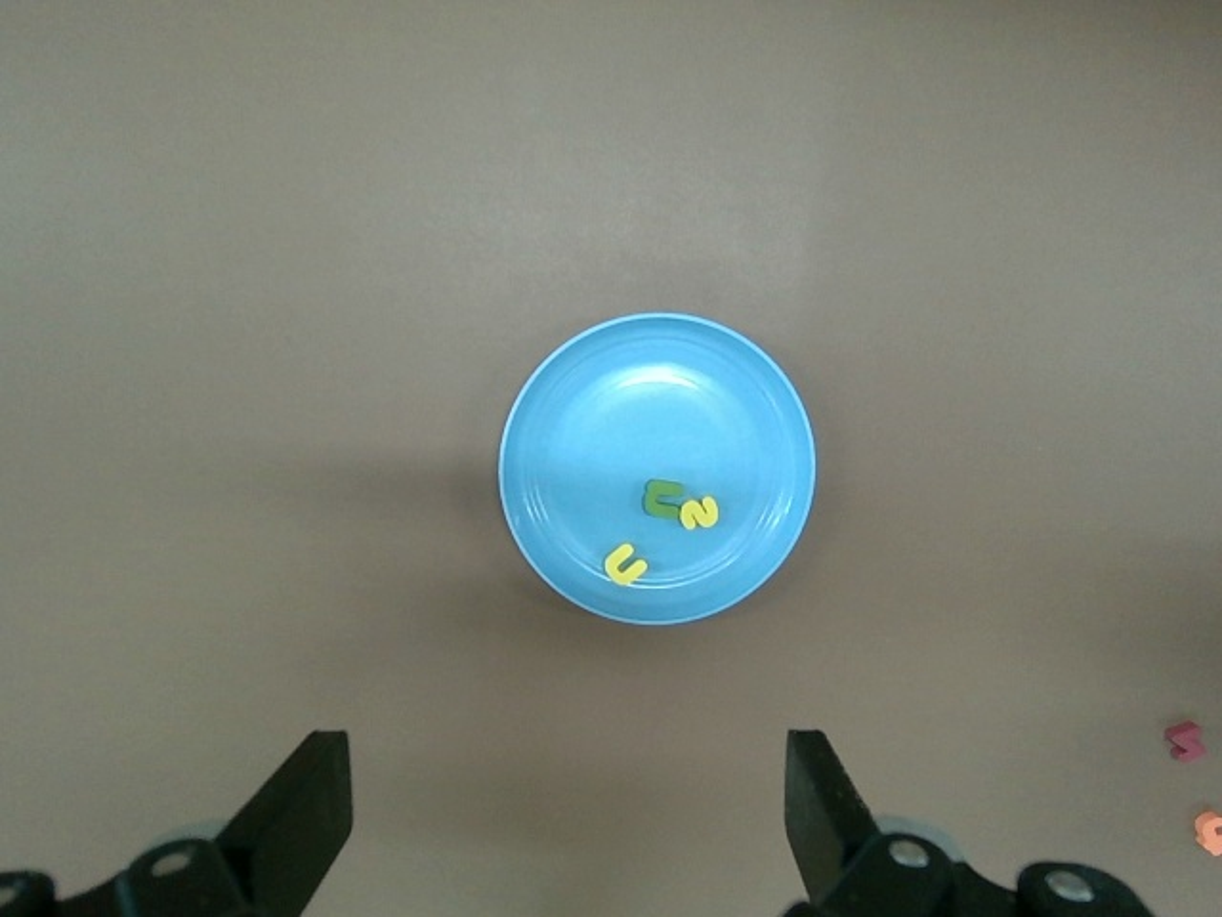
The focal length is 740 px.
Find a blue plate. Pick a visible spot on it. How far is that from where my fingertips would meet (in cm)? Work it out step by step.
Where the fingertips would meet: pixel (570, 746), depth ≈ 16.4 cm
Blue plate: pixel (659, 396), depth ≈ 47.4 cm
Ahead = object depth − fingertip depth = 47.4 − 16.4 = 31.0 cm
Right of the fingertips ≈ 3.8 cm
Down from the fingertips ≈ -10.7 cm
Straight-line distance = √(ahead² + right² + down²) = √(31.0² + 3.8² + (-10.7)²) = 33.0 cm
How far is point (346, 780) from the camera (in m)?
0.15
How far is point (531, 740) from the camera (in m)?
0.52
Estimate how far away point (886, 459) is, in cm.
49.3
